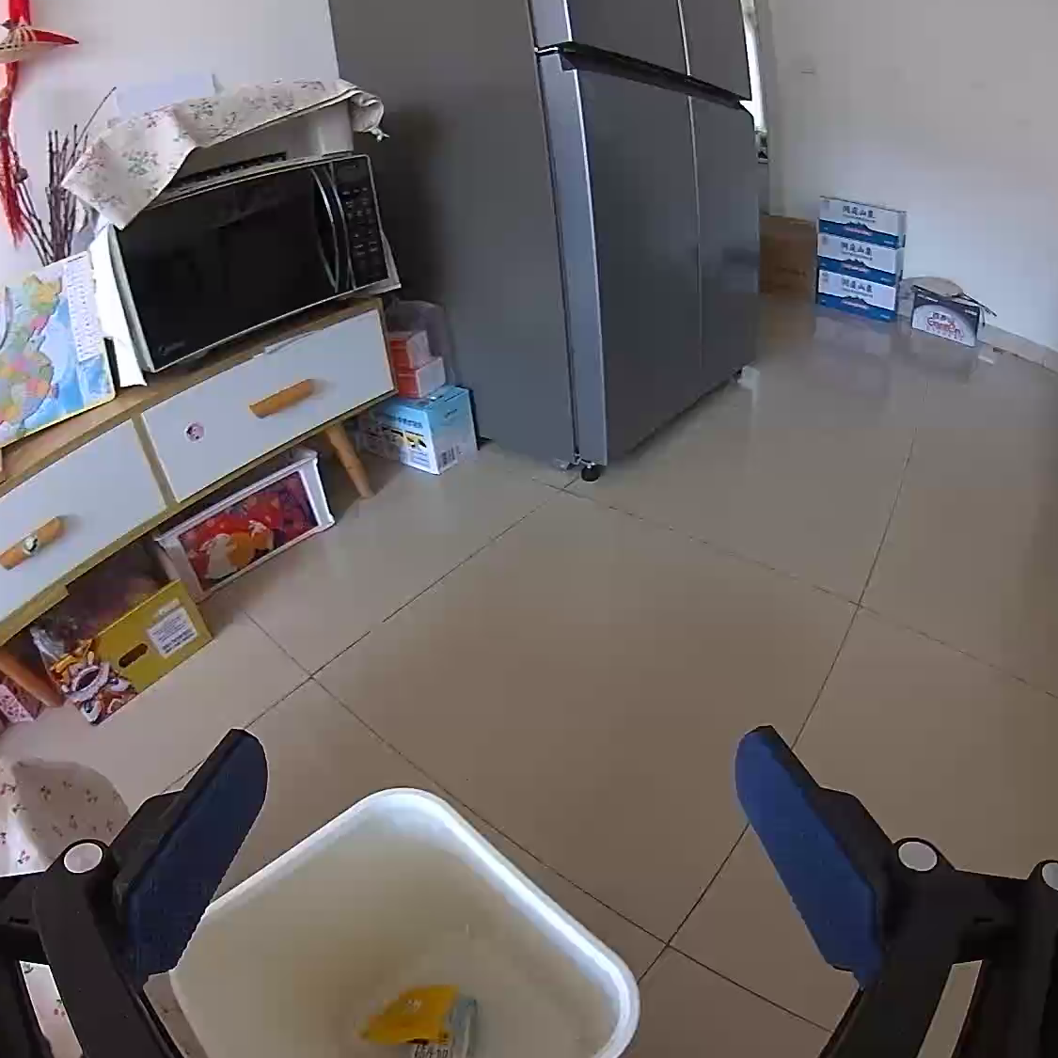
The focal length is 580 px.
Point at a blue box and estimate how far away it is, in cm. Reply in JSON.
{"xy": [428, 434], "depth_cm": 117.9}
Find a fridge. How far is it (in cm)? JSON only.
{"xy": [563, 166], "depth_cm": 75.9}
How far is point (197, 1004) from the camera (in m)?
0.243
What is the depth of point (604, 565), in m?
0.930
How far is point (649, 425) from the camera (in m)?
1.157
